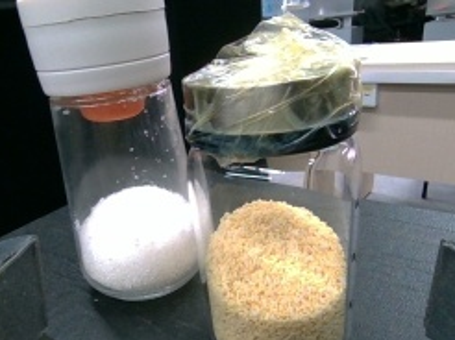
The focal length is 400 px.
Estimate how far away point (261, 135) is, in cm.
11.0
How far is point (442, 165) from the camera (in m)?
1.422
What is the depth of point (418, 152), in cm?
145.6
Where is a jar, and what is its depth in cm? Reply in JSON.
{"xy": [121, 145], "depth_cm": 16.6}
